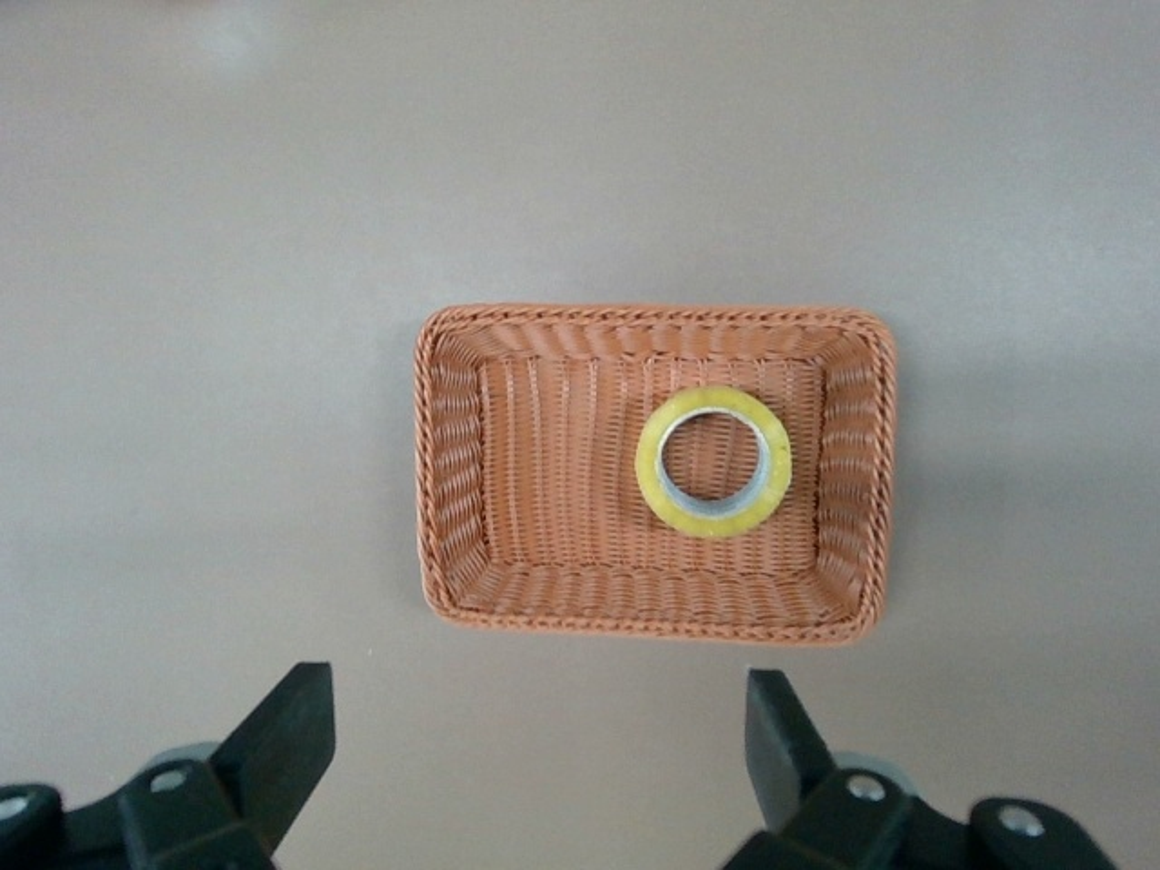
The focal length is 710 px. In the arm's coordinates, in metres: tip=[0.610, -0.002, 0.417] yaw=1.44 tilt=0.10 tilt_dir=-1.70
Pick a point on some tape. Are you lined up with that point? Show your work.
Tape: at (702, 517)
Going straight down, the gripper lands at: (626, 474)
Gap right in the image ≈ 0.059 m
Gap up in the image ≈ -0.026 m
Image right, in the arm's axes = (cos(yaw), sin(yaw)) = (cos(1.44), sin(1.44)) = (0.130, 0.991)
Image up, in the arm's axes = (-sin(yaw), cos(yaw)) = (-0.991, 0.130)
Move = gap right · image right + gap up · image up = 0.059 · (0.130, 0.991) + (-0.026) · (-0.991, 0.130) = (0.033, 0.055) m
Target = tip + move = (0.610, -0.002) + (0.033, 0.055) = (0.643, 0.053) m
Length of the move = √(0.033² + 0.055²) = 0.064 m
Lined up (within 0.02 m)? 0.064 ≥ 0.02, so no
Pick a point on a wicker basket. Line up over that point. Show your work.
Wicker basket: at (541, 539)
Going straight down, the gripper lands at: (626, 474)
Gap right in the image ≈ -0.072 m
Gap up in the image ≈ -0.054 m
Image right, in the arm's axes = (cos(yaw), sin(yaw)) = (cos(1.44), sin(1.44)) = (0.130, 0.991)
Image up, in the arm's axes = (-sin(yaw), cos(yaw)) = (-0.991, 0.130)
Move = gap right · image right + gap up · image up = -0.072 · (0.130, 0.991) + (-0.054) · (-0.991, 0.130) = (0.044, -0.078) m
Target = tip + move = (0.610, -0.002) + (0.044, -0.078) = (0.654, -0.080) m
Length of the move = √(0.044² + (-0.078)²) = 0.090 m
Lined up to begin with (within 0.02 m)? 0.090 ≥ 0.02, so no
